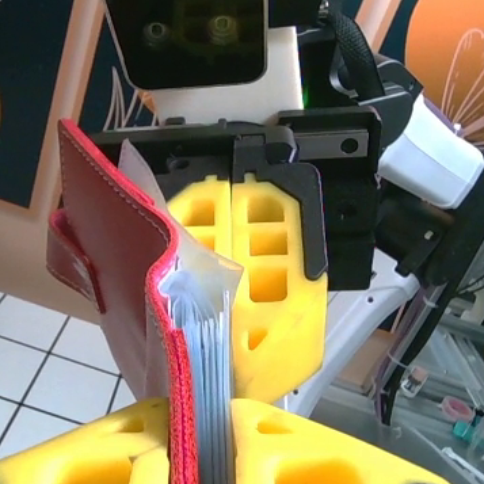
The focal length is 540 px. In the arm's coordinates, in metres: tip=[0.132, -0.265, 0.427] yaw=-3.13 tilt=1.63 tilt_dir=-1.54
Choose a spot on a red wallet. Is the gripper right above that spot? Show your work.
Red wallet: pixel (113, 244)
Going straight down, the gripper lands at: (197, 426)
Gap right in the image ≈ -0.024 m
Gap up in the image ≈ 0.061 m
Image right, in the arm's axes = (cos(yaw), sin(yaw)) = (cos(-3.13), sin(-3.13)) = (-1.000, -0.012)
Image up, in the arm's axes = (-sin(yaw), cos(yaw)) = (0.012, -1.000)
Move = gap right × image right + gap up × image up = -0.024 × (-1.000, -0.012) + 0.061 × (0.012, -1.000) = (0.025, -0.061) m
Goal = tip + move = (0.132, -0.265) + (0.025, -0.061) = (0.157, -0.326) m
Length of the move = √(0.025² + (-0.061)²) = 0.066 m
Lined up (within 0.02 m)? 0.066 ≥ 0.02, so no
